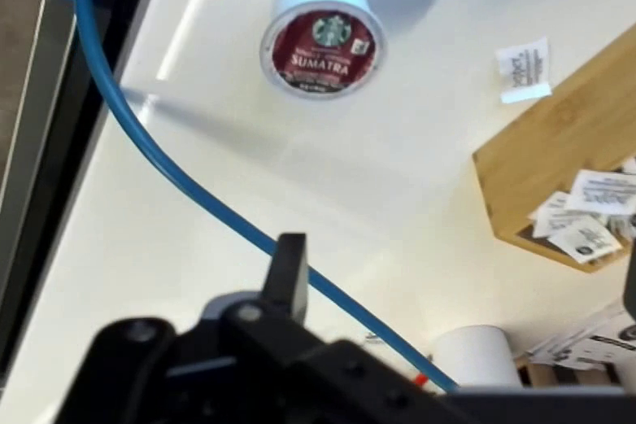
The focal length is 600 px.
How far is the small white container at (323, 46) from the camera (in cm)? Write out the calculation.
Real size ≈ 4.0 cm
Edges: (276, 12), (385, 42)
Apparent size = √((385 − 276)² + (42 − 12)²) = 113 px
Distance = focal length × real size / apparent size = 600 × 4.0 / 113 = 21.2 cm
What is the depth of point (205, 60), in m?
0.284
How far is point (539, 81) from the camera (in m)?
0.318
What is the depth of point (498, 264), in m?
0.477
